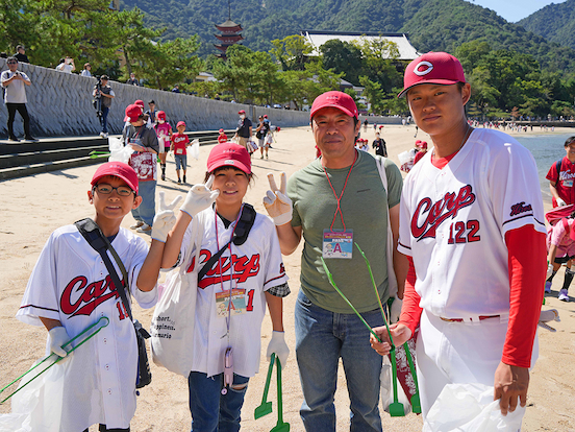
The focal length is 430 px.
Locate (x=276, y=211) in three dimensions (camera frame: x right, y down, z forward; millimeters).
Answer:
(-61, -26, 2384)

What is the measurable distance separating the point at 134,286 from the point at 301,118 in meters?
53.4

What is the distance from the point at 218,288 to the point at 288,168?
15.0 metres

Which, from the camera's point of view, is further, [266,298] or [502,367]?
[266,298]

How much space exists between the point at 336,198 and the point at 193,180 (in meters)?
11.2

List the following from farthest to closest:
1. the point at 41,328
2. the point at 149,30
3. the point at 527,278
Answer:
the point at 149,30 → the point at 41,328 → the point at 527,278

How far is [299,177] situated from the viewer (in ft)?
8.47

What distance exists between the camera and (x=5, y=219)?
7324 mm

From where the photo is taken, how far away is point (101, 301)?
2039mm

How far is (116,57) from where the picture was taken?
27.4 meters

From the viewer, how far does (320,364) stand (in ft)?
7.60

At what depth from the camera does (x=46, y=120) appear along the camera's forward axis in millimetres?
14216

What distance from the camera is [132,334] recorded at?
2.13 metres

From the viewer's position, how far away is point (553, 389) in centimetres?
368

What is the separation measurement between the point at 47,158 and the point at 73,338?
11.4m

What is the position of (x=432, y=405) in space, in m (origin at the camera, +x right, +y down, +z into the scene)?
(0.57, 0.74, 1.69)

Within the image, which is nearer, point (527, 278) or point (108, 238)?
point (527, 278)

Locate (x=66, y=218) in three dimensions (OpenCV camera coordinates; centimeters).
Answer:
(-403, 5, 781)

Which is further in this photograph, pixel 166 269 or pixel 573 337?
pixel 573 337

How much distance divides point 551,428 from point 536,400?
388 millimetres

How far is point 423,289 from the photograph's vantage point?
1.77m

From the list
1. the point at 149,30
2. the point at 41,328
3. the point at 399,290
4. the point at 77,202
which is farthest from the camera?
the point at 149,30

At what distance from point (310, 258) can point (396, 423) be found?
161cm
